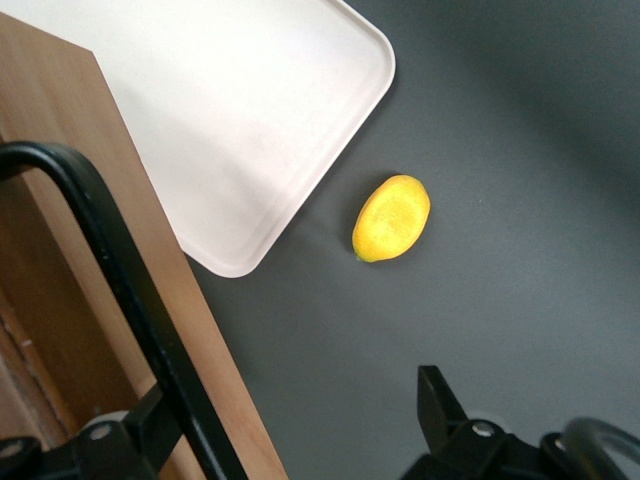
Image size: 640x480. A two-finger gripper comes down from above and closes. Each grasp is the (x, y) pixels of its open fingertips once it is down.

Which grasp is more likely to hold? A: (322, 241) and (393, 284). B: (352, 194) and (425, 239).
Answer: B

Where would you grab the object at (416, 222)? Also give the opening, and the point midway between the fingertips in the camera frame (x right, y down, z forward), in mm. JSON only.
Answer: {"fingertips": [[353, 198], [422, 239]], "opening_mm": 75, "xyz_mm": [59, -20, 360]}

